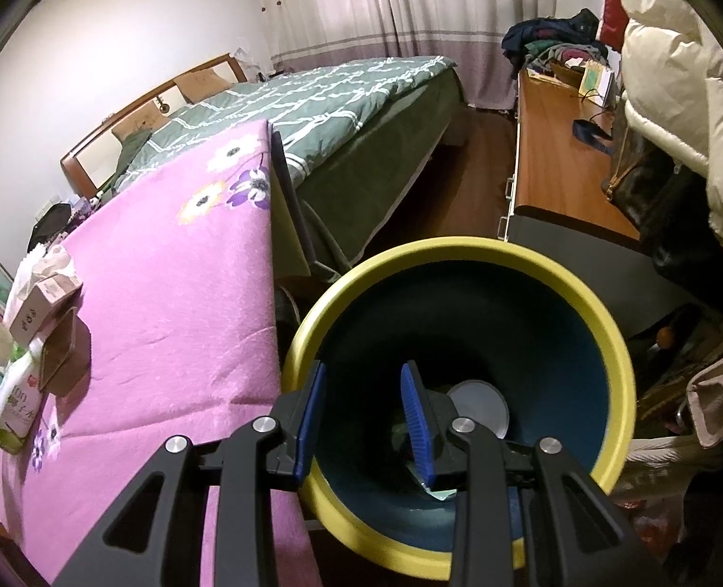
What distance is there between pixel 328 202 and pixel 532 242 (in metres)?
0.49

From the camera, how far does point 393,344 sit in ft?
0.84

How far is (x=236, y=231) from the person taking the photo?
20.1cm

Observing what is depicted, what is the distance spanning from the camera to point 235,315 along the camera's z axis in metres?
0.15

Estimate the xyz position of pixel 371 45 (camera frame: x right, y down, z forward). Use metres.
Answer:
(0.092, -2.319, 2.008)

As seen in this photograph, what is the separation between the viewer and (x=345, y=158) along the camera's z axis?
729 millimetres

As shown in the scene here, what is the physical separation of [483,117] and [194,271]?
8.741 feet

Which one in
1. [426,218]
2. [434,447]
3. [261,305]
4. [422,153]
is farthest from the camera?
[426,218]

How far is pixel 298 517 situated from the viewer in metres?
0.10

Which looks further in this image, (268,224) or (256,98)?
(256,98)

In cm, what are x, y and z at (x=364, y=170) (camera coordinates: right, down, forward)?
(0.8, -36.1, 80.9)

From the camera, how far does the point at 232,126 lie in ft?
3.75

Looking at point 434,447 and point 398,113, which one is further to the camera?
point 398,113

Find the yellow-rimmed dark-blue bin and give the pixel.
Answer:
(618, 361)

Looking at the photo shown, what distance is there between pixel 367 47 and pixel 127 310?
2986 millimetres

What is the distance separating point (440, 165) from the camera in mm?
1627

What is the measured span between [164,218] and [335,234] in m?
0.54

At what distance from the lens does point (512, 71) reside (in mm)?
1646
